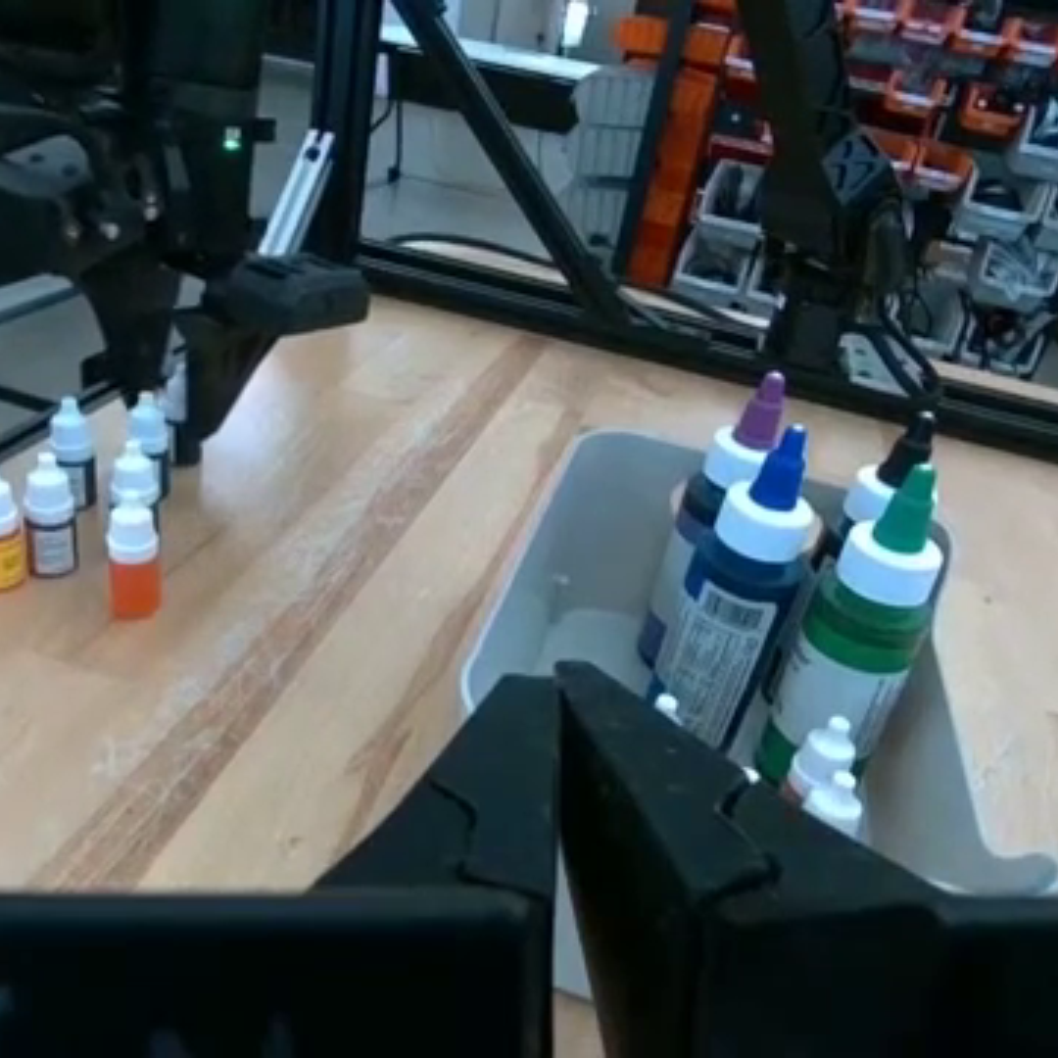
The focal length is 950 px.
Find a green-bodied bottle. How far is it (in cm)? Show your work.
Pixel: (871, 606)
Edges: (815, 727), (931, 469)
Apparent size = sqrt((931 - 815)^2 + (727 - 469)^2) = 283 px
True size: about 8.8 cm
Distance = focal length * true size / apparent size = 950 * 8.8 / 283 = 29.5 cm
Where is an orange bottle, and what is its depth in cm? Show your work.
Pixel: (133, 524)
Edges: (129, 491), (138, 617)
Apparent size = sqrt((138 - 129)^2 + (617 - 491)^2) = 126 px
True size: about 4.7 cm
Distance = focal length * true size / apparent size = 950 * 4.7 / 126 = 35.4 cm
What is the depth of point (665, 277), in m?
2.442
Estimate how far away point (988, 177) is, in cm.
193.9
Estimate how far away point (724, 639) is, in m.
0.311
